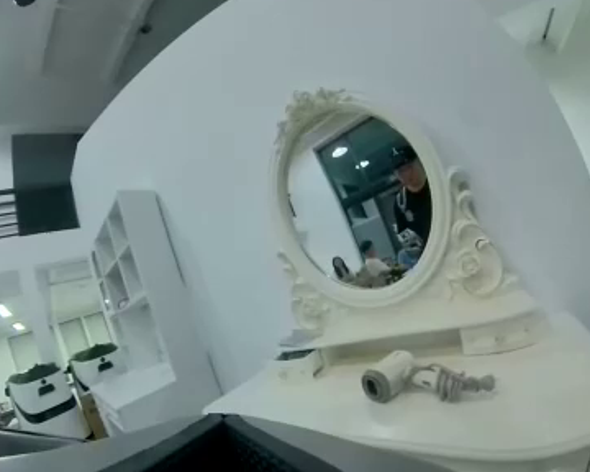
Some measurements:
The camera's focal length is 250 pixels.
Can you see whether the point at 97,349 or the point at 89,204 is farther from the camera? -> Depth comparison of the point at 97,349 and the point at 89,204: the farther is the point at 89,204.
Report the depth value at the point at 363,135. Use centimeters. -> The distance from the camera to the point at 363,135 is 77.2 centimeters.
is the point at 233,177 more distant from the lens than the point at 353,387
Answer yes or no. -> yes
